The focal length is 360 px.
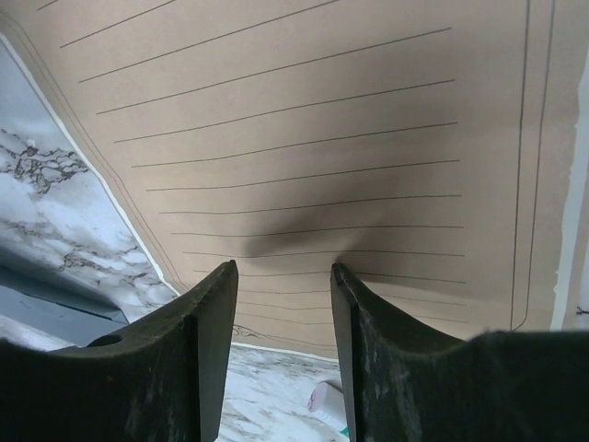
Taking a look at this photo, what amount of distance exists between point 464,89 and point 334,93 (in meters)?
0.034

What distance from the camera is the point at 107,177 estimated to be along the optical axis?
166mm

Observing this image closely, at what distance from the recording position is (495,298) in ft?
0.430

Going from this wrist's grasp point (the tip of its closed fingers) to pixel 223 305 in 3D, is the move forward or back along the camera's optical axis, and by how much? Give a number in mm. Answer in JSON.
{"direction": "back", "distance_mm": 29}

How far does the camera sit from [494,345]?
3.3 centimetres

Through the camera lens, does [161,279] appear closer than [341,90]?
No

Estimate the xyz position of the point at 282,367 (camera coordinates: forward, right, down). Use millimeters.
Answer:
(230, -9, 92)

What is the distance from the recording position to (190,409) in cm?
8.6

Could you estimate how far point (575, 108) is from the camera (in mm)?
84

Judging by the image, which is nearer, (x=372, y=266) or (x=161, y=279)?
(x=372, y=266)

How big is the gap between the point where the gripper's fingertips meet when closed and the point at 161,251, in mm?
78

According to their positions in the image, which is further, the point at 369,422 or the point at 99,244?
the point at 99,244

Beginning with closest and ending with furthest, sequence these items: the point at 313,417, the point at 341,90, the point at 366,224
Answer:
the point at 341,90 → the point at 366,224 → the point at 313,417

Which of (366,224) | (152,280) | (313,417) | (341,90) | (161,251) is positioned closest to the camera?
(341,90)

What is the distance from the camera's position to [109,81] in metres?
0.129

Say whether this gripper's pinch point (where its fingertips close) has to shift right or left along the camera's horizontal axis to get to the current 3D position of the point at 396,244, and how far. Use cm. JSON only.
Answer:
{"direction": "right", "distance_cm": 4.2}

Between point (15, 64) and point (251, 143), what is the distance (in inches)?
4.02

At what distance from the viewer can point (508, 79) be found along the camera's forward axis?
0.281ft

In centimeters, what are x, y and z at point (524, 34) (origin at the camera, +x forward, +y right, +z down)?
(7.9, 5.0, -4.2)

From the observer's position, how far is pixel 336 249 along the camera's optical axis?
0.470 feet

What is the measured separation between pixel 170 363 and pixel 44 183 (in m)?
0.165

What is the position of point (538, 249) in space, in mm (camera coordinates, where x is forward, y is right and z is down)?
(112, 75, 8)

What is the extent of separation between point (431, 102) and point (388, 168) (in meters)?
0.024

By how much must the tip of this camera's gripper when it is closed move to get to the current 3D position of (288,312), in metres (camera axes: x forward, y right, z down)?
(0.036, 0.001, 0.026)

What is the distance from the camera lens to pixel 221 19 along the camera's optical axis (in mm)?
100

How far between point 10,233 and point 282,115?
0.237 metres

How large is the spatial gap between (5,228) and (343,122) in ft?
0.831
